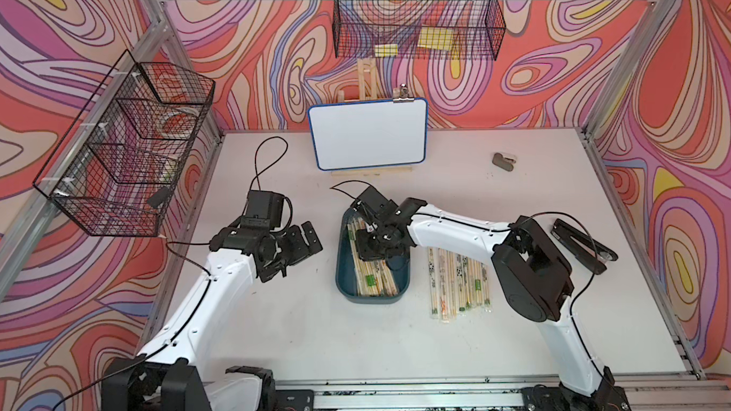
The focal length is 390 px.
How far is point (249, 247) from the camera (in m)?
0.580
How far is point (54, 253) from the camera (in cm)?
67.5
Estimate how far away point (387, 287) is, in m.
0.902
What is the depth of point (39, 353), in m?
0.634
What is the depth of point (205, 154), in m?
1.222
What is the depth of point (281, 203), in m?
0.699
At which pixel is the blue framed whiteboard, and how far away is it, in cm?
(350, 142), 104.6 cm
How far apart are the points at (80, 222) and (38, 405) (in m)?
0.294
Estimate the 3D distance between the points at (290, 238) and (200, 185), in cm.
54.3
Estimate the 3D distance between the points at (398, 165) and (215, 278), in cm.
65.7
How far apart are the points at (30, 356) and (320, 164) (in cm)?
66.8
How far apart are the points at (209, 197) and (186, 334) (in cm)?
69.2
